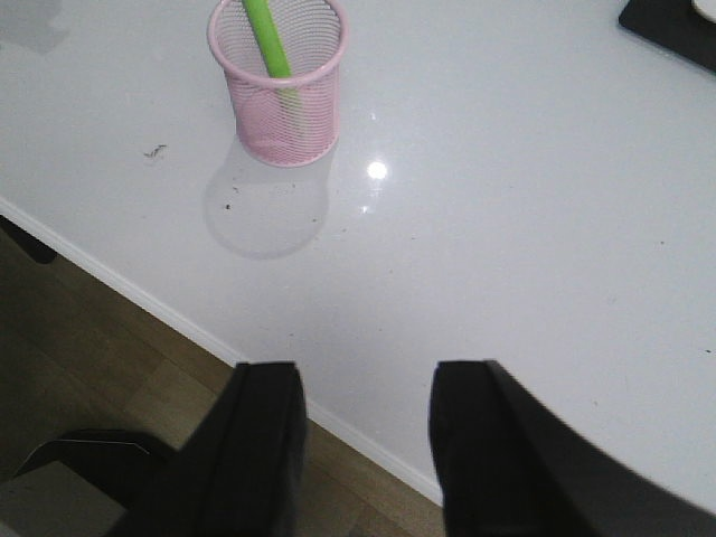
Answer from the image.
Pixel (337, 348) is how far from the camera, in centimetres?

Roughly 37.5cm.

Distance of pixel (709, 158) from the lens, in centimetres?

Roughly 45.4cm.

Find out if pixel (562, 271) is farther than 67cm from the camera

No.

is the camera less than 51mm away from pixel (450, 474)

No.

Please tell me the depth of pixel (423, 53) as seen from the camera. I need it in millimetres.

Roughly 484mm.

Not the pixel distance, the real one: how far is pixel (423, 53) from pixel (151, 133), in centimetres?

Roughly 23.9cm.

